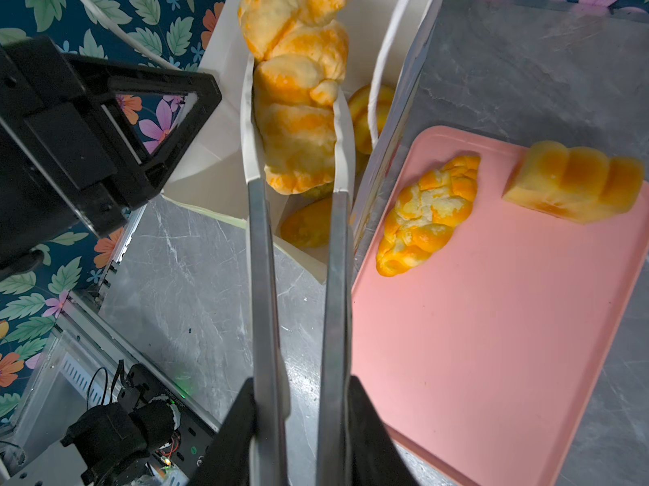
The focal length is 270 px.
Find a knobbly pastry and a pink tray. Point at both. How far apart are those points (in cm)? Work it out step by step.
Knobbly pastry: pixel (434, 203), depth: about 34.2 cm
Pink tray: pixel (483, 336), depth: about 33.6 cm
Offset across the image: about 16.4 cm
Depth offset = 34.2 - 33.6 = 0.6 cm
Total distance = sqrt(offset across the image^2 + depth offset^2) = sqrt(16.4^2 + 0.6^2) = 16.4 cm
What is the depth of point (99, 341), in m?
0.518
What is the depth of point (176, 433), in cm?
42.6
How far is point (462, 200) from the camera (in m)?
0.334
